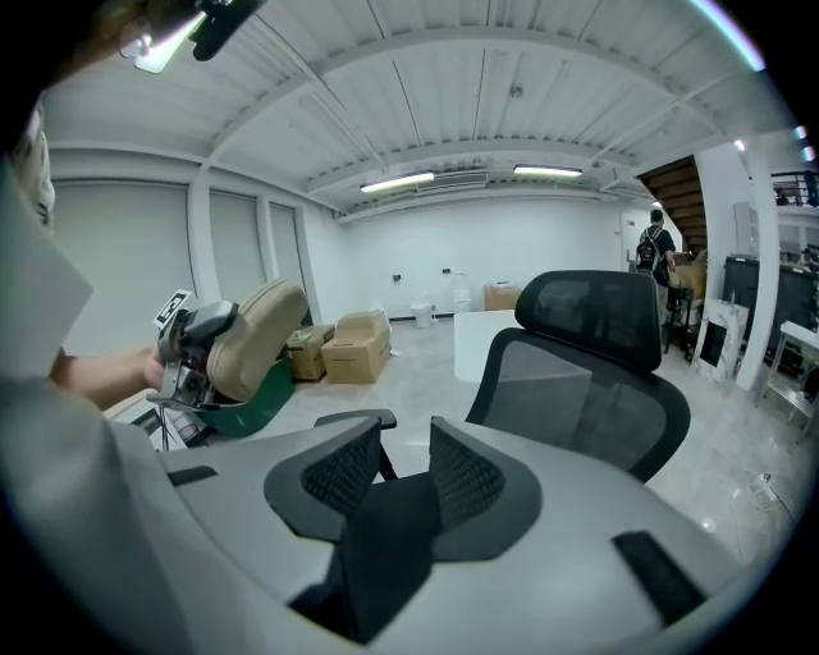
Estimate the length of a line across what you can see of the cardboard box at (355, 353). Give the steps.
True span ≈ 86.7 cm
Edge pixels: (355, 312), (355, 383)
Span in the image = 383 - 312 = 71 px
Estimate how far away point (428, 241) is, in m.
3.952
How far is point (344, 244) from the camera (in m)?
4.123
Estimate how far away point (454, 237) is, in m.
3.832
